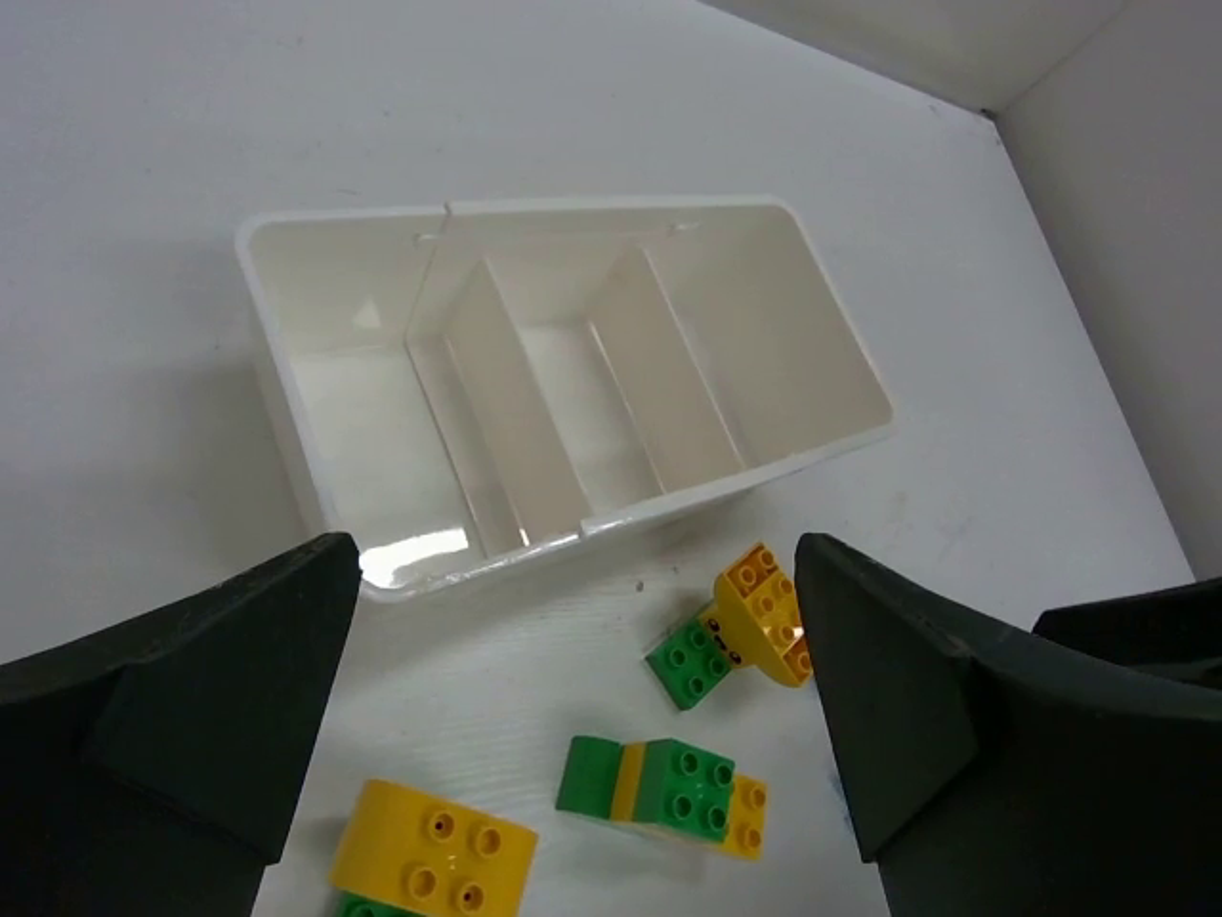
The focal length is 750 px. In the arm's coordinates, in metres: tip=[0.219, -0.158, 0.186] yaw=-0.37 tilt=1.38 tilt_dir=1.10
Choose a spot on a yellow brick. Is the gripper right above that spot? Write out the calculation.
Yellow brick: at (426, 854)
Where the gripper would land: (392, 697)
Offset right in the image: about 0.005 m
Offset up in the image: about -0.056 m
Image right, in the arm's axes = (cos(yaw), sin(yaw)) = (cos(-0.37), sin(-0.37)) = (0.932, -0.362)
Image up, in the arm's axes = (-sin(yaw), cos(yaw)) = (0.362, 0.932)
Move = offset right * image right + offset up * image up = 0.005 * (0.932, -0.362) + (-0.056) * (0.362, 0.932) = (-0.016, -0.054) m
Target = tip + move = (0.219, -0.158) + (-0.016, -0.054) = (0.203, -0.212) m
Length of the move = sqrt((-0.016)^2 + (-0.054)^2) = 0.056 m
Lined up (within 0.02 m)? 0.056 >= 0.02, so no
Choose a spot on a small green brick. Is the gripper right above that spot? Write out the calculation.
Small green brick: at (690, 667)
Where the gripper would land: (392, 697)
Offset right in the image: about 0.137 m
Offset up in the image: about 0.022 m
Image right, in the arm's axes = (cos(yaw), sin(yaw)) = (cos(-0.37), sin(-0.37)) = (0.932, -0.362)
Image up, in the arm's axes = (-sin(yaw), cos(yaw)) = (0.362, 0.932)
Move = offset right * image right + offset up * image up = 0.137 * (0.932, -0.362) + 0.022 * (0.362, 0.932) = (0.136, -0.029) m
Target = tip + move = (0.219, -0.158) + (0.136, -0.029) = (0.355, -0.187) m
Length of the move = sqrt(0.136^2 + (-0.029)^2) = 0.139 m
Lined up (within 0.02 m)? 0.139 >= 0.02, so no
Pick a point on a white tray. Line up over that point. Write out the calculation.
White tray: at (503, 383)
Where the gripper would land: (392, 697)
Offset right in the image: about 0.023 m
Offset up in the image: about 0.130 m
Image right, in the arm's axes = (cos(yaw), sin(yaw)) = (cos(-0.37), sin(-0.37)) = (0.932, -0.362)
Image up, in the arm's axes = (-sin(yaw), cos(yaw)) = (0.362, 0.932)
Move = offset right * image right + offset up * image up = 0.023 * (0.932, -0.362) + 0.130 * (0.362, 0.932) = (0.068, 0.113) m
Target = tip + move = (0.219, -0.158) + (0.068, 0.113) = (0.287, -0.045) m
Length of the move = sqrt(0.068^2 + 0.113^2) = 0.132 m
Lined up before moving (within 0.02 m)? 0.132 >= 0.02, so no
